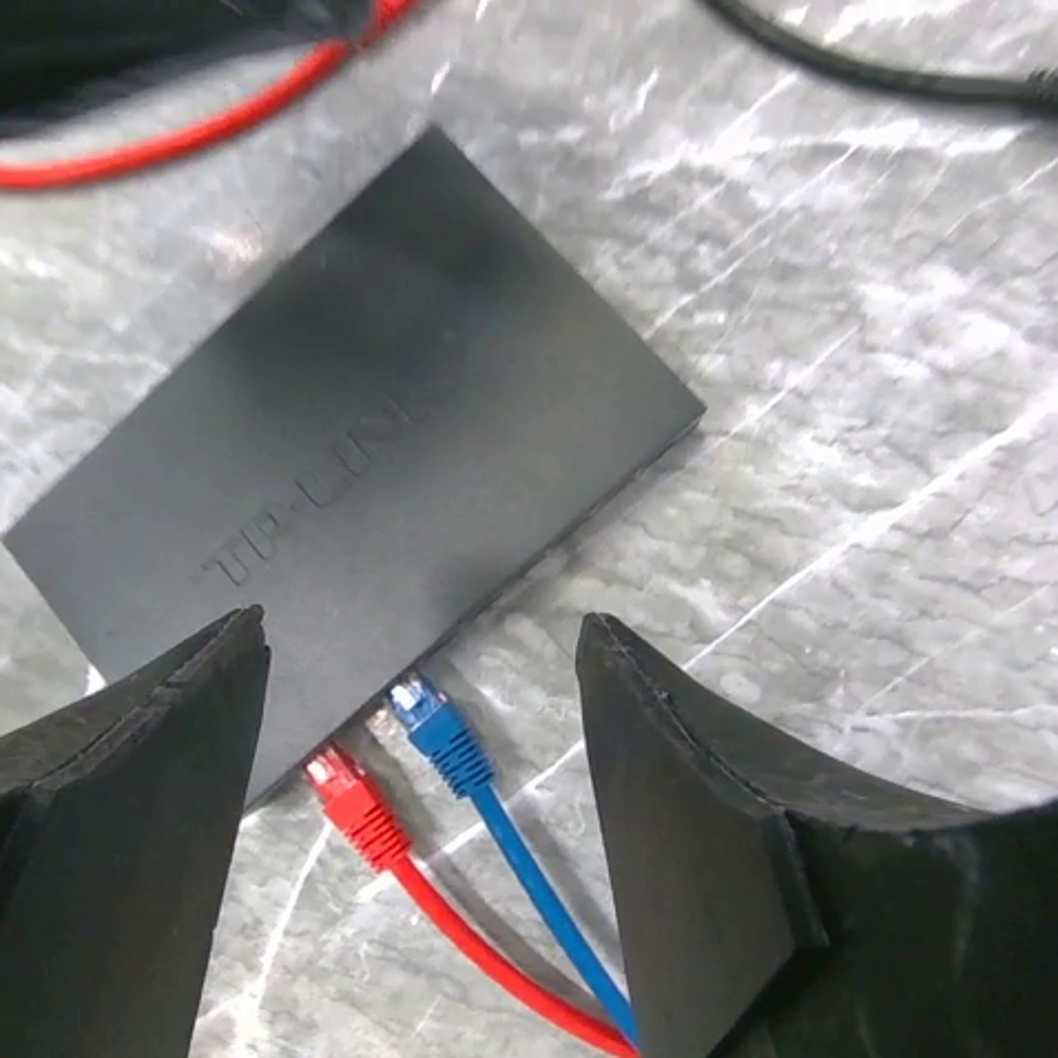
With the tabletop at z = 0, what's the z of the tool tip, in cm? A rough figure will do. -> Roughly 9 centimetres
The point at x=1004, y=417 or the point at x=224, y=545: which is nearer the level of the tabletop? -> The point at x=1004, y=417
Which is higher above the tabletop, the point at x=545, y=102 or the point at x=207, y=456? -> The point at x=207, y=456
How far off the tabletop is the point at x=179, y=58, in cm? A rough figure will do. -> Roughly 12 centimetres
